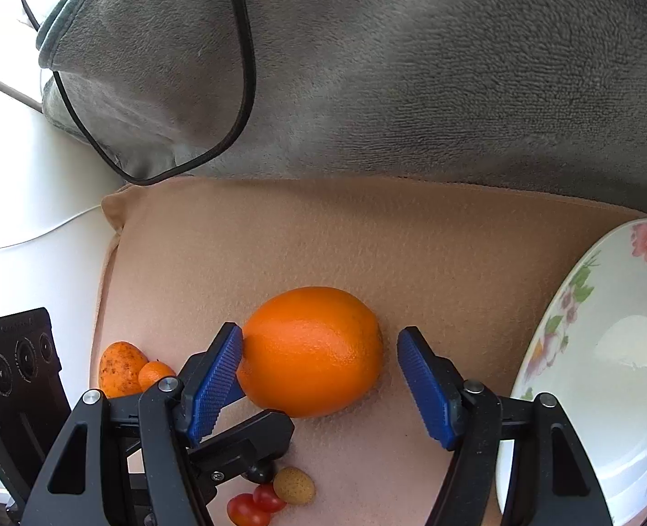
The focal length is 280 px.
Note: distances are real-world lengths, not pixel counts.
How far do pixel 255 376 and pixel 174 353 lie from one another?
0.507 feet

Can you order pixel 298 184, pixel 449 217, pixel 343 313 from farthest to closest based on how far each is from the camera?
pixel 298 184 > pixel 449 217 > pixel 343 313

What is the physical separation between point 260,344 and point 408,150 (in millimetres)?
100

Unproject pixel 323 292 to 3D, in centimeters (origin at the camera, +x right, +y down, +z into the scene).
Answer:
(0.0, 1.3, 12.8)

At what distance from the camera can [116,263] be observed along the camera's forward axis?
12.39 inches

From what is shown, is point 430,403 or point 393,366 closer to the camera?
point 430,403

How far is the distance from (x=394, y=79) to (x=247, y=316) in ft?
0.565

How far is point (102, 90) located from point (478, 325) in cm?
23.8

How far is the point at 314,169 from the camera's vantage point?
0.153 m

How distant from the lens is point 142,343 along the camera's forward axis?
251 mm

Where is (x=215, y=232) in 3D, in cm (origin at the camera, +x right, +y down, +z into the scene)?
(-9.2, -2.6, 22.6)

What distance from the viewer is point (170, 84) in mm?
102

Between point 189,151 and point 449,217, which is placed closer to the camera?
point 449,217

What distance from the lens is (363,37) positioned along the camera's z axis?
0.063 m

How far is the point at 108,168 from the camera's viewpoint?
280 millimetres

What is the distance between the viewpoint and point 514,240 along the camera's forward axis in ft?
0.401

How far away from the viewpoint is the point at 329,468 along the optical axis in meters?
0.141
